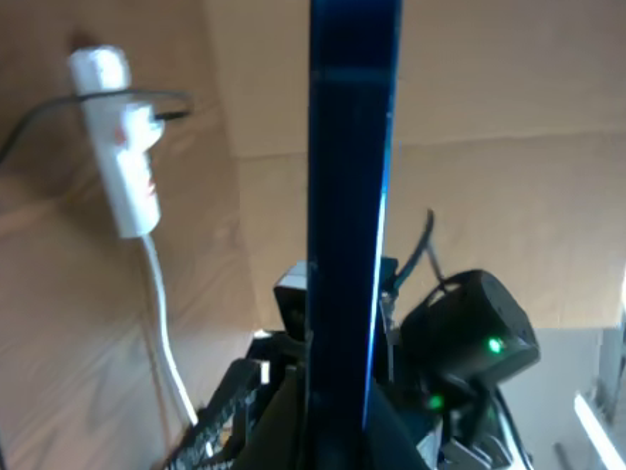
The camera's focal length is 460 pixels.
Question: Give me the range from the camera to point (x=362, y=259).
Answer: 6.2cm

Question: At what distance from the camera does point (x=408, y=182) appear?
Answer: 90.0cm

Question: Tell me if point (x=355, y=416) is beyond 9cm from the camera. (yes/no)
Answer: no

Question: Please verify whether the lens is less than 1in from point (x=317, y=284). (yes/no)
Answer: no

